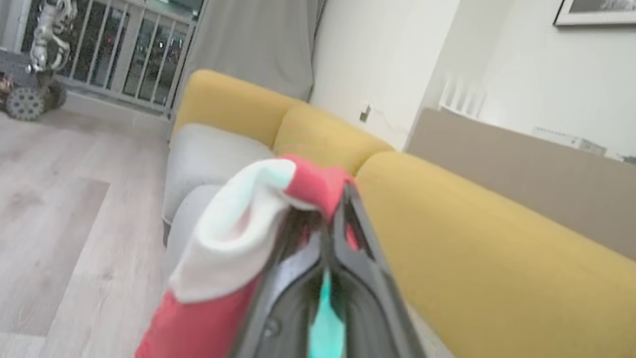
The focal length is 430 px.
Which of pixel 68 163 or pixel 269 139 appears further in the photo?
pixel 269 139

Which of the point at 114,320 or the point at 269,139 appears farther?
the point at 269,139

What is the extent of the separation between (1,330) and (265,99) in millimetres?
1941

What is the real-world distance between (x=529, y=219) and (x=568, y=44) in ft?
3.444

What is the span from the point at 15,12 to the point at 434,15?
2.882m

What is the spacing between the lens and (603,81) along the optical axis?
152.7 centimetres

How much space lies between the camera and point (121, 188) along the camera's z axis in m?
2.211

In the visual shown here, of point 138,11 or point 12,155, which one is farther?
point 138,11

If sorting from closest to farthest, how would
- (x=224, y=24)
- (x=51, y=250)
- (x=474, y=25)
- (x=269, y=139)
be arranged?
(x=51, y=250) < (x=474, y=25) < (x=269, y=139) < (x=224, y=24)

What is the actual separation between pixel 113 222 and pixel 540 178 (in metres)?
1.604

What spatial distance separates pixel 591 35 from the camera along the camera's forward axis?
1.614m

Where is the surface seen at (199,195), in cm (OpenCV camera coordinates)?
(-38.1, 5.1, 142.9)

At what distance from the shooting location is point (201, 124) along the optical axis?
8.233 ft

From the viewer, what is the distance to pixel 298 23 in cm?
342.2

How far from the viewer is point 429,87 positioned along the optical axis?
200.4 cm

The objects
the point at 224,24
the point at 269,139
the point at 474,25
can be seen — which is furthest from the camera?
the point at 224,24

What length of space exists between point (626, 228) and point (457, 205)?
380mm

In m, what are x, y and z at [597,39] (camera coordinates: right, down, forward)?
(1.070, -0.529, 1.584)

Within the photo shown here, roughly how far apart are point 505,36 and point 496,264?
56.69 inches

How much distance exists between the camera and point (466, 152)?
156.1 cm

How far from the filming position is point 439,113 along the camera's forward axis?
1782 millimetres

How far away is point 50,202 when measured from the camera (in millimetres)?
1807

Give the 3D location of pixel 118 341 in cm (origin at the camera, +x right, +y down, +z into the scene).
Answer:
(-52.8, 42.8, 120.9)
